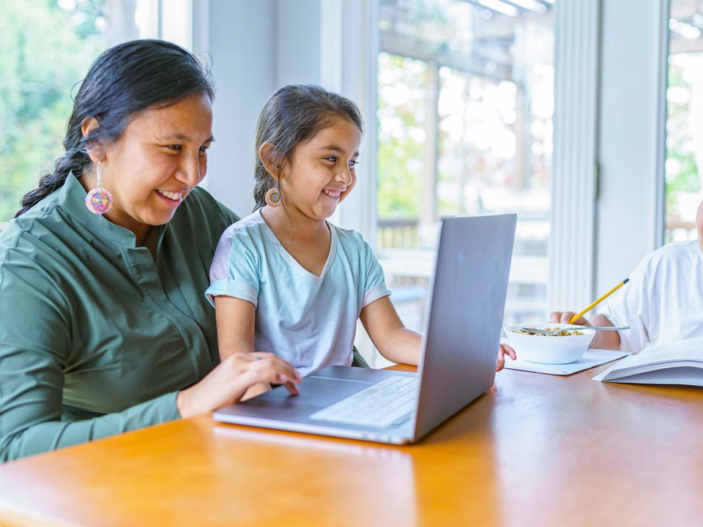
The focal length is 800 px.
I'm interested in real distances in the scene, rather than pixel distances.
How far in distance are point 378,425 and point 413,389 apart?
220mm

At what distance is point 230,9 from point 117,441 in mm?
2184

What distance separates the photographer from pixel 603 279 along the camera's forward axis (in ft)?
8.00

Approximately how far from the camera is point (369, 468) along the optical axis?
841 mm

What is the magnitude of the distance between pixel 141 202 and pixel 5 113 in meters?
1.48

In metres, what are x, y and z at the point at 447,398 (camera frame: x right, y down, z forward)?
(0.12, 0.17, 1.00)

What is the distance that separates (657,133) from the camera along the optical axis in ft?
7.69

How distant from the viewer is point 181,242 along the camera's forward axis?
1543 mm

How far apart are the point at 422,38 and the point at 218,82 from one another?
76cm

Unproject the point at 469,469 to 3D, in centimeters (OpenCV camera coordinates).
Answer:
(13, 22, 84)

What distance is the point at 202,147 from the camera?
1377 mm

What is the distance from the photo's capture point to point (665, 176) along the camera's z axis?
2.37 meters

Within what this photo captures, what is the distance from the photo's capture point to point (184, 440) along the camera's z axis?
0.93 metres

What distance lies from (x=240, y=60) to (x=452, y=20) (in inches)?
30.5

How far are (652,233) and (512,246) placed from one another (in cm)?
137

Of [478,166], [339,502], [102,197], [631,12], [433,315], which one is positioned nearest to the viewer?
[339,502]

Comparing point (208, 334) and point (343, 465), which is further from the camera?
point (208, 334)

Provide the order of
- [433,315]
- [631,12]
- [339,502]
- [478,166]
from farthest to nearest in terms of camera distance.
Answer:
[478,166] > [631,12] > [433,315] > [339,502]

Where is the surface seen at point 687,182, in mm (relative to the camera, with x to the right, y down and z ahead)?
(1008, -243, 2359)

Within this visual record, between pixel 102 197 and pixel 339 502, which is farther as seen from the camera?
pixel 102 197

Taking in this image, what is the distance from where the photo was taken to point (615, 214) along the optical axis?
2418 millimetres

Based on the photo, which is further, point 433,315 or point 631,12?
point 631,12

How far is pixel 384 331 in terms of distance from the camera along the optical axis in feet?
5.10
